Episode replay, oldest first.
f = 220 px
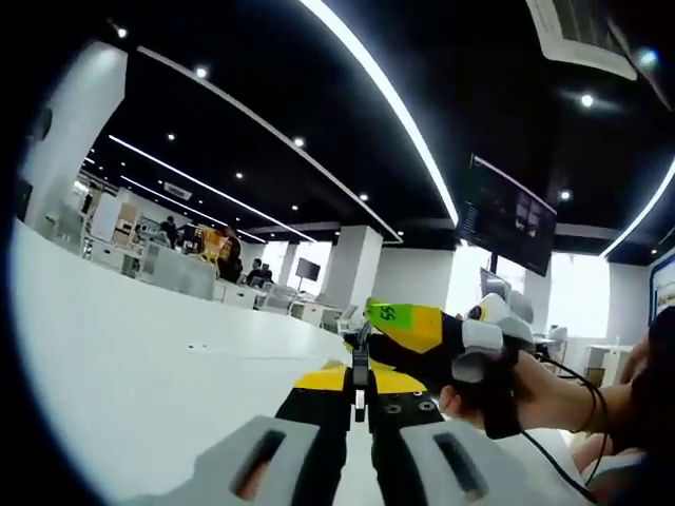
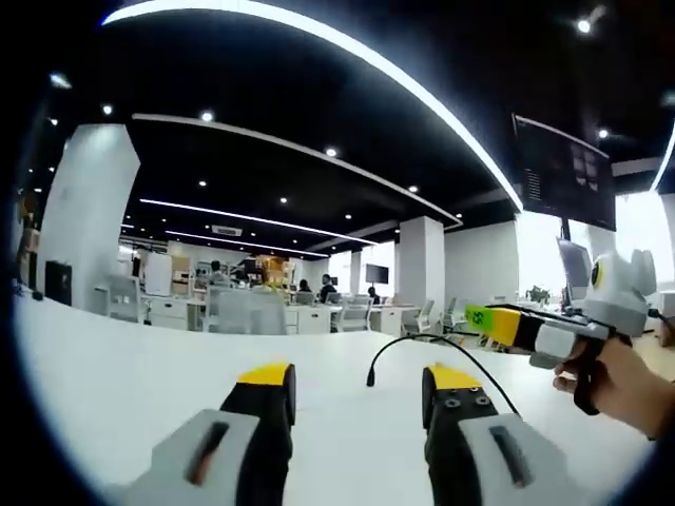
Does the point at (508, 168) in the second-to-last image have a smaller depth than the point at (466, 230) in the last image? Yes
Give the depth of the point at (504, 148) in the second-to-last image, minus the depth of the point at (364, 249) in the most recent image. -3.71 m
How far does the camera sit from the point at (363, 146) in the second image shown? About 2.74 m
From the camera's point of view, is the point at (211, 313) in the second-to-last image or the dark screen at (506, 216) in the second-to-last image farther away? The dark screen at (506, 216) in the second-to-last image
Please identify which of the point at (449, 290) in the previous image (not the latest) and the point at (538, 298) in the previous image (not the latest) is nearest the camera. The point at (538, 298) in the previous image (not the latest)
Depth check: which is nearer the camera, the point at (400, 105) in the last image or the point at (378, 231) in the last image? The point at (400, 105) in the last image
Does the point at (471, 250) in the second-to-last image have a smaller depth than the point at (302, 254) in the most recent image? Yes
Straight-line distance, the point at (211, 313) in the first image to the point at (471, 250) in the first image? About 4.82 m
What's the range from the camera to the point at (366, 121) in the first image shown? About 2.27 m
